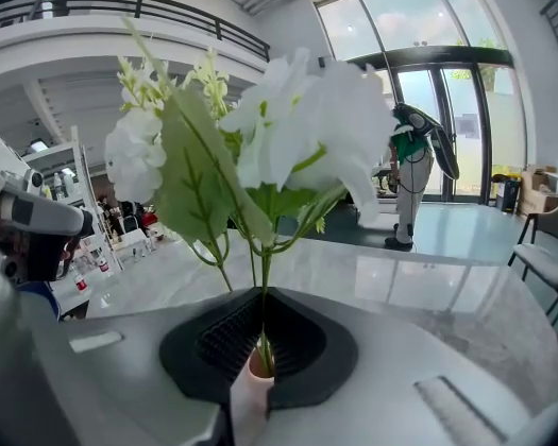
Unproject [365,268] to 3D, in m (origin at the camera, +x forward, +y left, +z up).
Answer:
(0.336, -0.192, -0.102)

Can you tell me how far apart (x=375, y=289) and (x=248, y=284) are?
267 mm

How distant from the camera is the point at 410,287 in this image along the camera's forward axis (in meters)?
0.252

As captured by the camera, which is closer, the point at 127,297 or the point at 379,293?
the point at 379,293

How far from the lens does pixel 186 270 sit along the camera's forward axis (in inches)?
17.62

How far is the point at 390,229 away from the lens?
1.815 m

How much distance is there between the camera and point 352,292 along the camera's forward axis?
286mm

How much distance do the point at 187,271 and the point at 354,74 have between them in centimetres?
55.3

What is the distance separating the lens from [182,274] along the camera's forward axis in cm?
42.8

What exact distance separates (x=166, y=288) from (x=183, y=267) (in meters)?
0.103

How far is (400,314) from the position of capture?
0.696 feet

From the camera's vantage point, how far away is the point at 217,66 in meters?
1.406

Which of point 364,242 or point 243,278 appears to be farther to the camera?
point 364,242

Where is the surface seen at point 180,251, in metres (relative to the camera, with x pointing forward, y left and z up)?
(0.585, 0.398, -0.119)

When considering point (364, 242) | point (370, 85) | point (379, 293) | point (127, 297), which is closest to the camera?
point (370, 85)

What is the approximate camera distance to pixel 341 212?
8.572 feet

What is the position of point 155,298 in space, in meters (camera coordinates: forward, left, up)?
(0.333, 0.314, -0.203)

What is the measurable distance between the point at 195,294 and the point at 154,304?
4.40 inches

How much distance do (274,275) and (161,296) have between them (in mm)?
302

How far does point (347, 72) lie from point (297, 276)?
1.181 feet

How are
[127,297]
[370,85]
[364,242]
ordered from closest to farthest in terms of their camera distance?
[370,85] → [127,297] → [364,242]

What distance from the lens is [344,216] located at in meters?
2.494

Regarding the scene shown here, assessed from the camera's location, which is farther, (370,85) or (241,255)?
(241,255)
